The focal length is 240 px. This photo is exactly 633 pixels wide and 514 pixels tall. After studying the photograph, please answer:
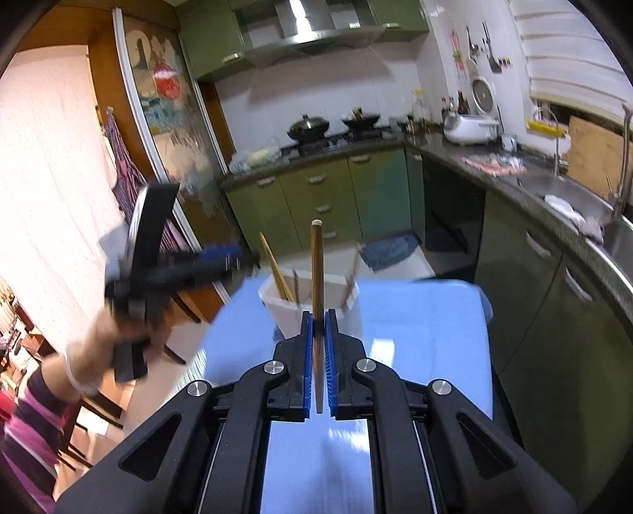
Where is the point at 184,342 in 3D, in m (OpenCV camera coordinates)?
(-0.954, 0.605, 1.538)

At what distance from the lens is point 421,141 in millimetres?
1295

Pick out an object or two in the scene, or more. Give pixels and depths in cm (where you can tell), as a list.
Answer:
- chair (112,400)
- single wooden chopstick (317,277): 11.6 cm
- holder (293,312): 34.5 cm
- table (427,324): 42.1 cm

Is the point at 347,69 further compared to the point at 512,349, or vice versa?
the point at 347,69

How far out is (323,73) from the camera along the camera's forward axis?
5.169ft

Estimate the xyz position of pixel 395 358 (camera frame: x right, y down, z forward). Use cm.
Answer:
(14.2, 17.2, 38.8)

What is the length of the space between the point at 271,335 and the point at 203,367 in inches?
6.96

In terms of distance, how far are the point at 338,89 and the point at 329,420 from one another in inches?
84.62

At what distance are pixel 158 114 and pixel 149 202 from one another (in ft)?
4.208

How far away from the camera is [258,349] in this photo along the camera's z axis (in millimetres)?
479

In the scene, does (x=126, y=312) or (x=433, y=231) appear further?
(x=433, y=231)

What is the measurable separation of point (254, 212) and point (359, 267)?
0.869 m

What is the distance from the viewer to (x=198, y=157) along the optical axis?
135.5 cm

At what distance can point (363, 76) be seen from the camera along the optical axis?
1586mm

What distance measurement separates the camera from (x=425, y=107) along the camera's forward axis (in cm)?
163.7

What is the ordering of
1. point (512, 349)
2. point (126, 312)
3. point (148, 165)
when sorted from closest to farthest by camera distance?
point (126, 312), point (512, 349), point (148, 165)

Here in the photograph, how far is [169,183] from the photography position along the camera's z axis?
0.179m

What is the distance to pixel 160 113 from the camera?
0.955 meters
